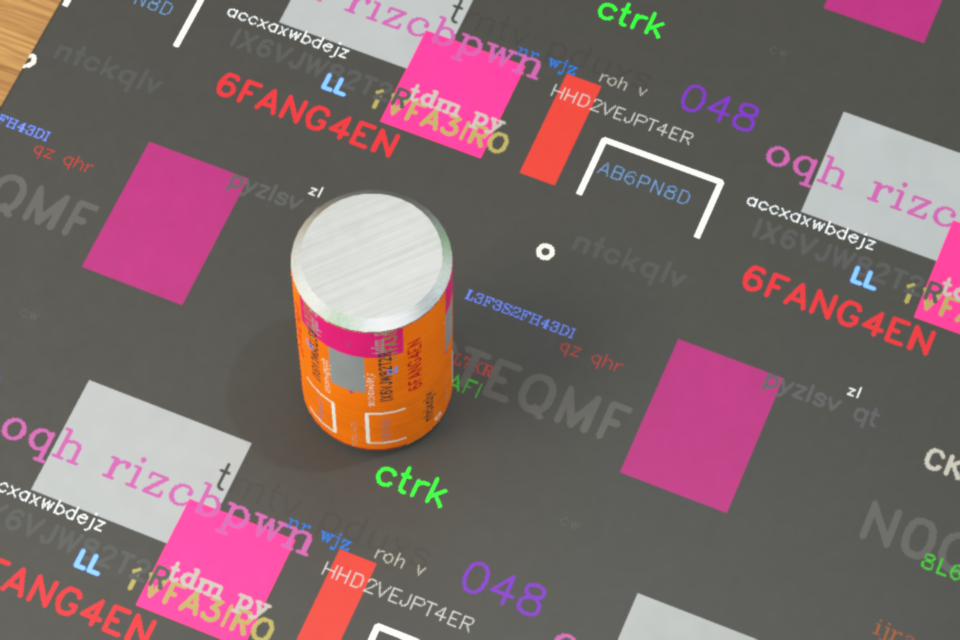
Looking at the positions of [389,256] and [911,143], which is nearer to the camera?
[389,256]

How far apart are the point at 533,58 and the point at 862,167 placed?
0.529 feet

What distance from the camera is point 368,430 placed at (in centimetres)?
137.6

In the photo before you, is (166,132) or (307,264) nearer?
(307,264)

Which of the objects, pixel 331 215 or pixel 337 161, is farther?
pixel 337 161

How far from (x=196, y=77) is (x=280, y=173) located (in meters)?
0.07

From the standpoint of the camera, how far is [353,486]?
1.39 metres

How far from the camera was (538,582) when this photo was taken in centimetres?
137.1

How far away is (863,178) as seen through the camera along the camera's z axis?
146.3 cm

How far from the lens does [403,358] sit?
1320 mm

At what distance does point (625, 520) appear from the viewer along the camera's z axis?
1385mm

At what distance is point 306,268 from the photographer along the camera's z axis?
1.30m

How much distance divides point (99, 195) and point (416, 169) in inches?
5.70

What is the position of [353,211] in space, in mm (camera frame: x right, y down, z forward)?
(-52, -45, 1314)

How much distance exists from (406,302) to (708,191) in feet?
0.72

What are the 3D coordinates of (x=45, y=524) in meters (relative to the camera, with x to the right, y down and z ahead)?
(-0.188, 0.088, 1.382)

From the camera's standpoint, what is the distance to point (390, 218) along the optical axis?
1.31 metres
